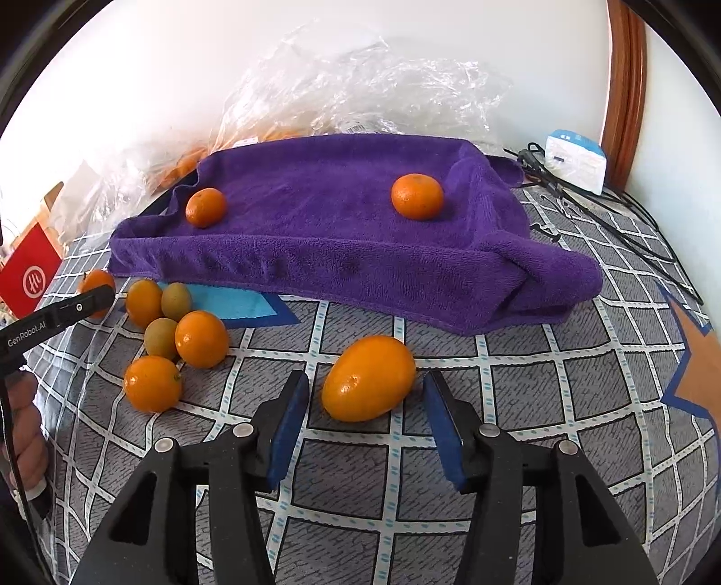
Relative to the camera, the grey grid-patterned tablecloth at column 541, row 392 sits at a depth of 11 cm.
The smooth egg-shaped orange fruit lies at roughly 10 cm from the camera.
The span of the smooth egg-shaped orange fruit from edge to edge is 4 cm.
